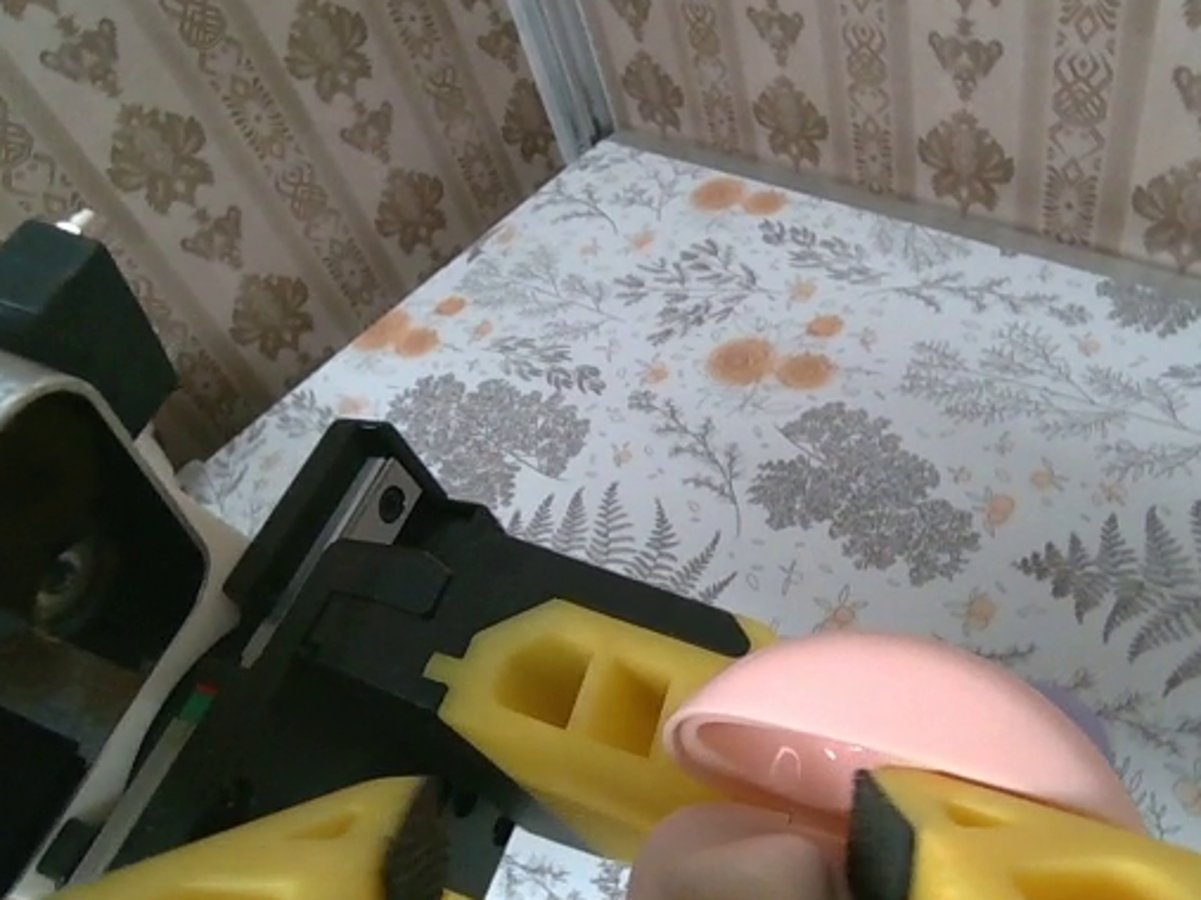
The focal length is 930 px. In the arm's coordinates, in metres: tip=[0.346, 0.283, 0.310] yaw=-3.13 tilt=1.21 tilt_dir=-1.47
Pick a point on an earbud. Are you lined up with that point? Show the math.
Earbud: pixel (752, 898)
Going straight down, the gripper lands at: (665, 840)
Gap right in the picture ≈ 0.009 m
Gap up in the picture ≈ -0.007 m
Picture right, in the arm's axes = (cos(yaw), sin(yaw)) = (cos(-3.13), sin(-3.13)) = (-1.000, -0.012)
Picture up, in the arm's axes = (-sin(yaw), cos(yaw)) = (0.012, -1.000)
Move = gap right × picture right + gap up × picture up = 0.009 × (-1.000, -0.012) + (-0.007) × (0.012, -1.000) = (-0.009, 0.007) m
Goal = tip + move = (0.346, 0.283) + (-0.009, 0.007) = (0.337, 0.290) m
Length of the move = √((-0.009)² + 0.007²) = 0.011 m
Lined up (within 0.02 m)? 0.011 < 0.02, so yes
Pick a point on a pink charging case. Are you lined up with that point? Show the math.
Pink charging case: pixel (808, 714)
Going straight down, the gripper lands at: (665, 840)
Gap right in the picture ≈ 0.018 m
Gap up in the picture ≈ 0.005 m
Picture right, in the arm's axes = (cos(yaw), sin(yaw)) = (cos(-3.13), sin(-3.13)) = (-1.000, -0.012)
Picture up, in the arm's axes = (-sin(yaw), cos(yaw)) = (0.012, -1.000)
Move = gap right × picture right + gap up × picture up = 0.018 × (-1.000, -0.012) + 0.005 × (0.012, -1.000) = (-0.018, -0.005) m
Goal = tip + move = (0.346, 0.283) + (-0.018, -0.005) = (0.328, 0.278) m
Length of the move = √((-0.018)² + (-0.005)²) = 0.019 m
Lined up (within 0.02 m)? 0.019 < 0.02, so yes
